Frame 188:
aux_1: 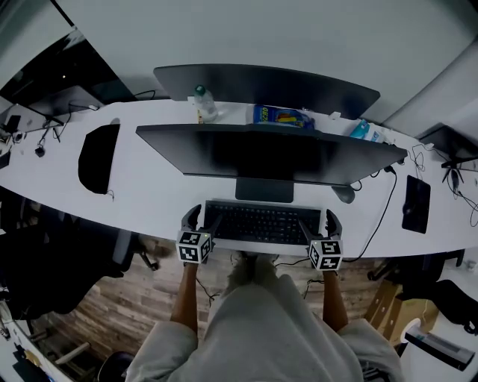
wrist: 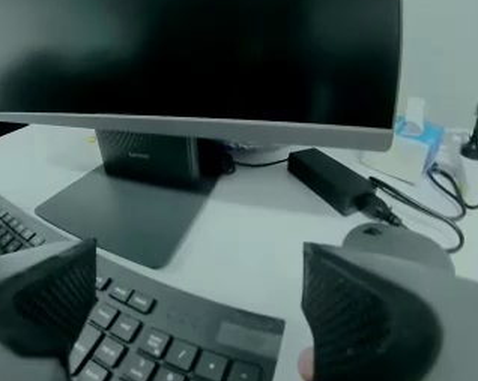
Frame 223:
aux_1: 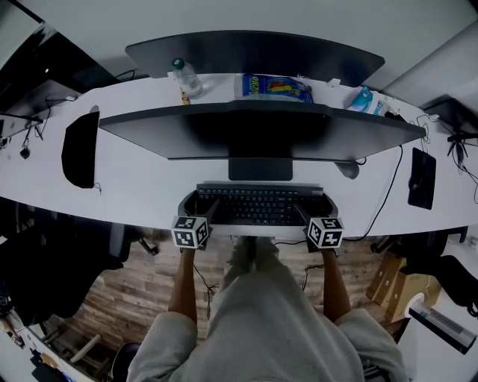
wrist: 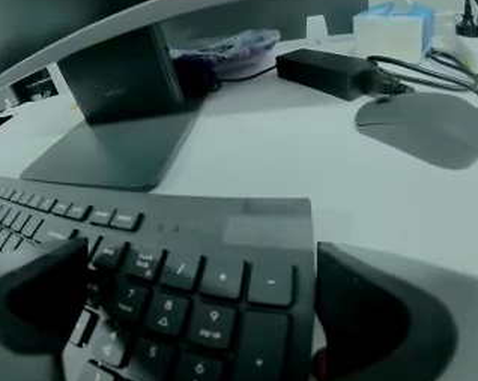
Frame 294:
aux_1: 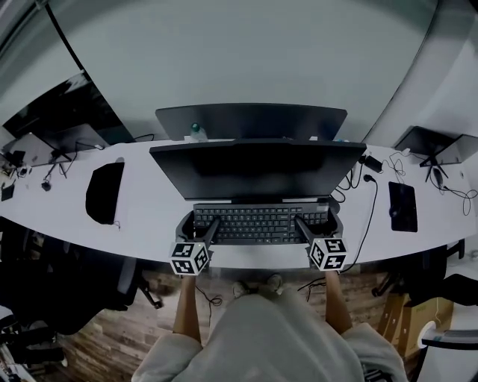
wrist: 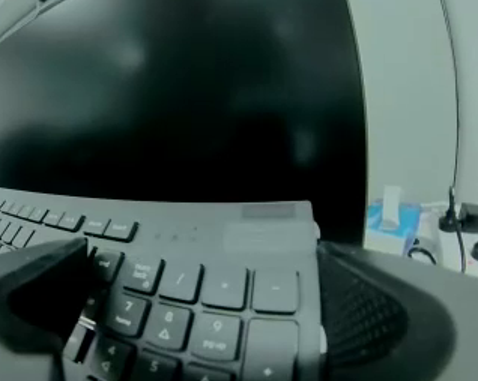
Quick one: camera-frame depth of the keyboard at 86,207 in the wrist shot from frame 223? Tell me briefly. It's roughly 11.9 cm from the lens.
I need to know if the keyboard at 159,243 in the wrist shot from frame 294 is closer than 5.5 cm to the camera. No
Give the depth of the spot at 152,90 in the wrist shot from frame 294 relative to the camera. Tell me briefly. About 17.1 cm from the camera.
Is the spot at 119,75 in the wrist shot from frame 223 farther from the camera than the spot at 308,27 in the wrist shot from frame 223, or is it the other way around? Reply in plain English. Looks like the spot at 308,27 in the wrist shot from frame 223.
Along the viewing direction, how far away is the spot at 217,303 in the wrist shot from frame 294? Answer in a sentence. The spot at 217,303 in the wrist shot from frame 294 sits about 8.2 cm away.
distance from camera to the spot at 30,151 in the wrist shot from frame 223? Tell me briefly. Looks like 28.4 cm.
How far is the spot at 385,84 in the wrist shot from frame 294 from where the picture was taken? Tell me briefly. Its depth is about 63.4 cm.
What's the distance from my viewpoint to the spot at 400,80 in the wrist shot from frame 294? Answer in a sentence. The spot at 400,80 in the wrist shot from frame 294 sits about 61.8 cm away.
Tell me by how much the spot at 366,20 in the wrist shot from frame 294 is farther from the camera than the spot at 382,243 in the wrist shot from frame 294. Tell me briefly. Looks like 20.3 cm.
